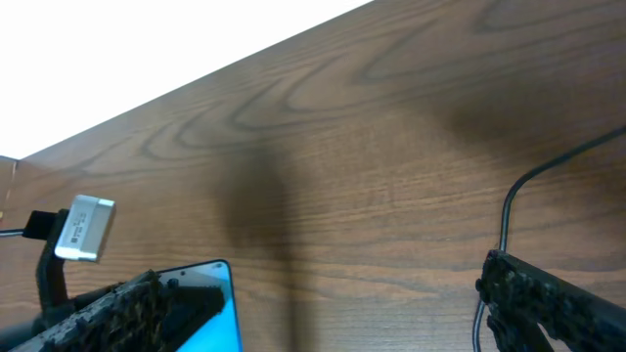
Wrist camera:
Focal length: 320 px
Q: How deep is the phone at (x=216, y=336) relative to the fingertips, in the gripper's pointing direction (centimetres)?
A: 9.9 centimetres
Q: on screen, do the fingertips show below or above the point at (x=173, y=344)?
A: above
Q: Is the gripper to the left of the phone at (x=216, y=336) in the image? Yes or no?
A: no
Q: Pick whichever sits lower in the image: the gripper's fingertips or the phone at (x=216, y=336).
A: the phone at (x=216, y=336)
